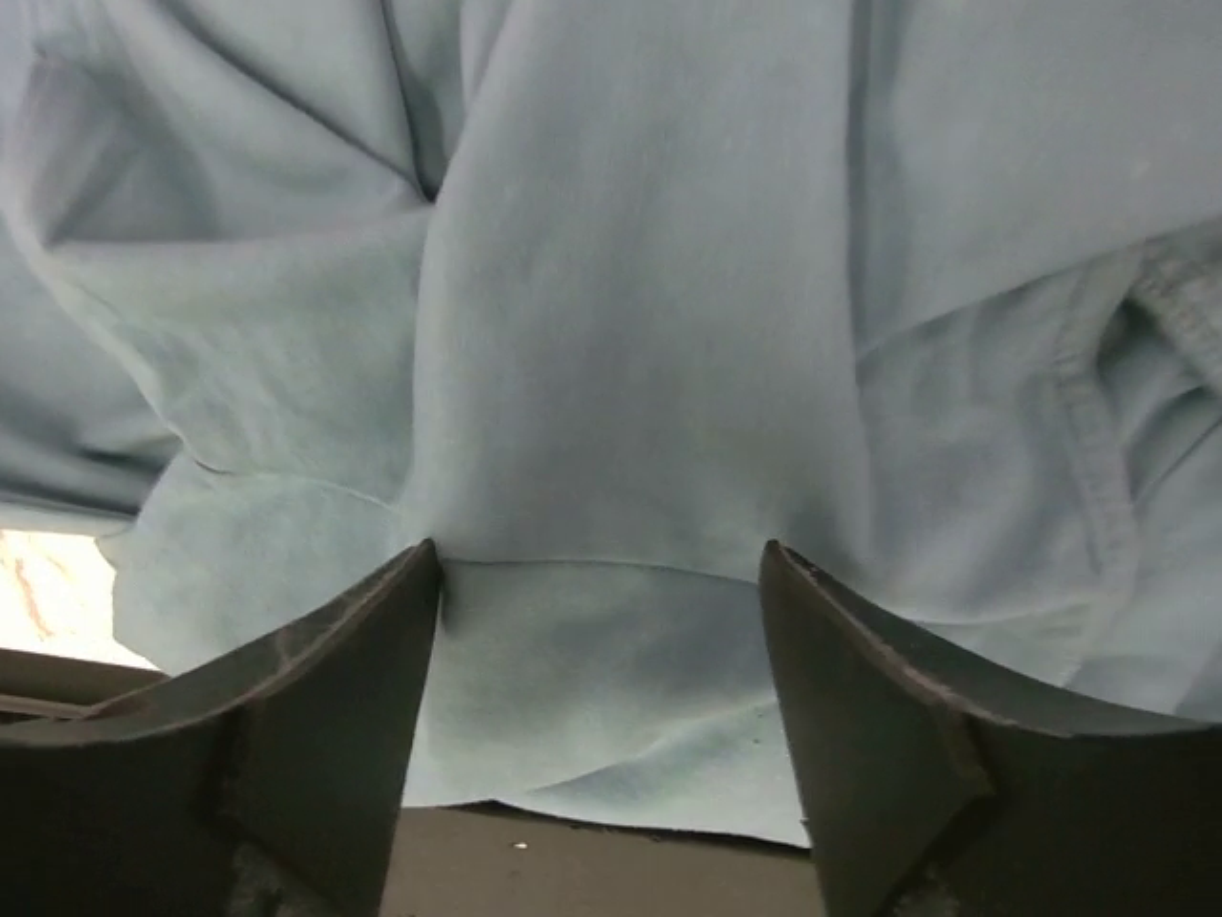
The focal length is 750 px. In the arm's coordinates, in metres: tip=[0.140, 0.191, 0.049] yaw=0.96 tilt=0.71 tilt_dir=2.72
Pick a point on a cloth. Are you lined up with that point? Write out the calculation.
Cloth: pixel (592, 295)
Spot straight below the gripper: (603, 553)
Gap right in the picture: about 0.000 m
Gap up in the picture: about 0.052 m
Picture right, in the arm's axes = (cos(yaw), sin(yaw)) = (cos(0.96), sin(0.96)) = (0.574, 0.819)
Picture up, in the arm's axes = (-sin(yaw), cos(yaw)) = (-0.819, 0.574)
Move = gap right * picture right + gap up * picture up = 0.000 * (0.574, 0.819) + 0.052 * (-0.819, 0.574) = (-0.043, 0.030) m
New position = tip + move = (0.140, 0.191) + (-0.043, 0.030) = (0.097, 0.221) m
Distance to move = sqrt((-0.043)^2 + 0.030^2) = 0.052 m
Lined up (within 0.02 m)? 0.052 >= 0.02, so no
